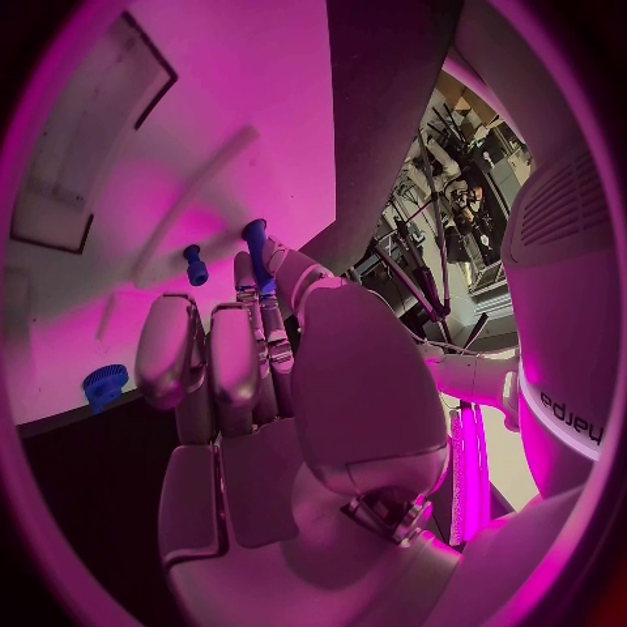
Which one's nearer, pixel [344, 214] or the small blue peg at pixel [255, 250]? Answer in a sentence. When pixel [344, 214] and the small blue peg at pixel [255, 250] are compared by distance to the camera, the closer is the small blue peg at pixel [255, 250].
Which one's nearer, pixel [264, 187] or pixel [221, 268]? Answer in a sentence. When pixel [264, 187] and pixel [221, 268] are compared by distance to the camera, the closer is pixel [264, 187].
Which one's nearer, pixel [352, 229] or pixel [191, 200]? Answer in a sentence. When pixel [352, 229] and pixel [191, 200] are compared by distance to the camera, the closer is pixel [191, 200].
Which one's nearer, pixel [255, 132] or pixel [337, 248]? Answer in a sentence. When pixel [255, 132] and pixel [337, 248] are compared by distance to the camera, the closer is pixel [255, 132].
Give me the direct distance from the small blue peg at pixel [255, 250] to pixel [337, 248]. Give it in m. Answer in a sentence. A string stretched from the small blue peg at pixel [255, 250] to pixel [337, 248] would measure 0.256 metres.
